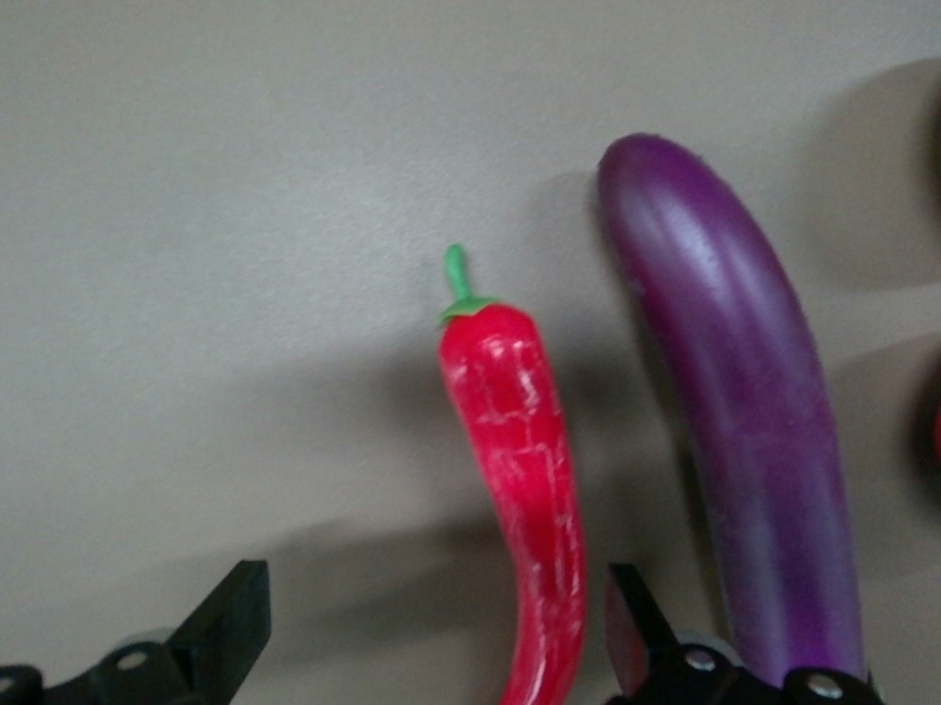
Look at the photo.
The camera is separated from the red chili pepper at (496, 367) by 15.6cm.
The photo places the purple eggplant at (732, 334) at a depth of 15.0cm.
